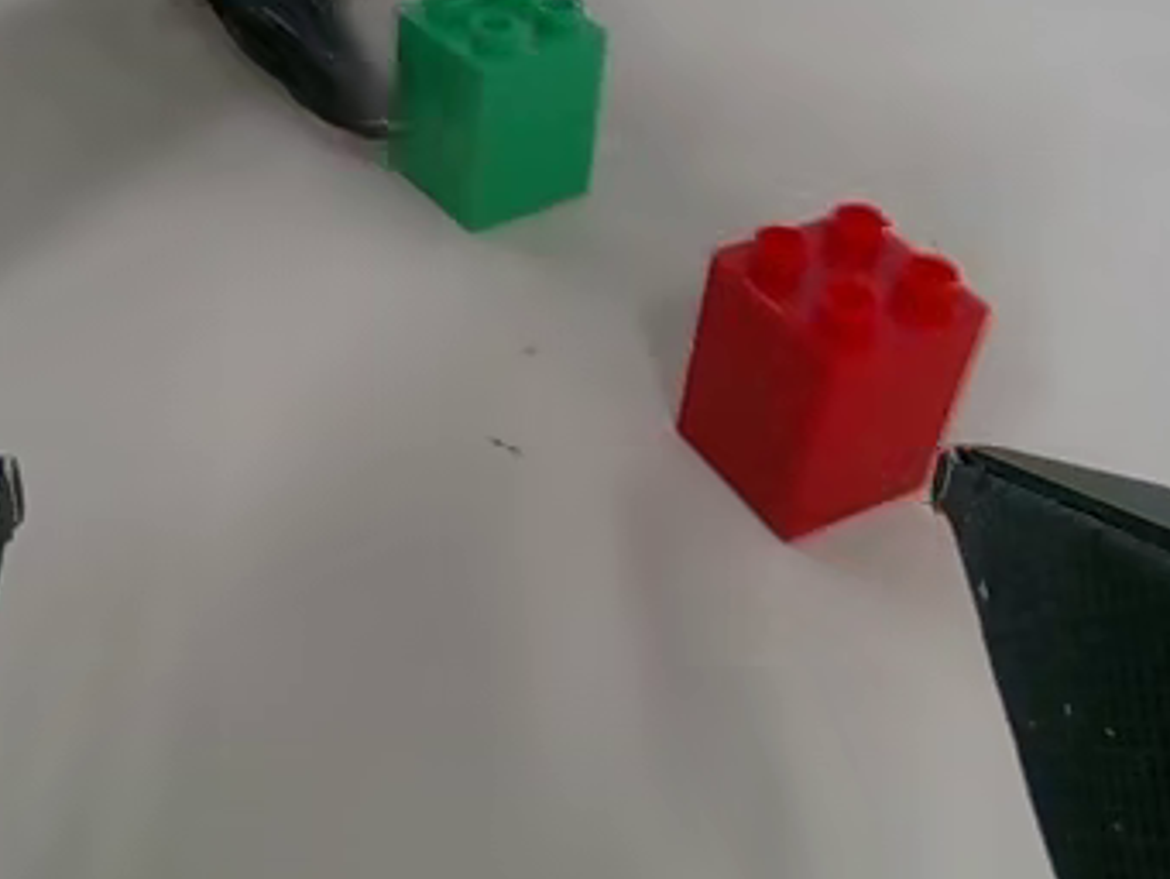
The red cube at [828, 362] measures four centimetres across.
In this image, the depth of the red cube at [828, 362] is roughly twenty centimetres.
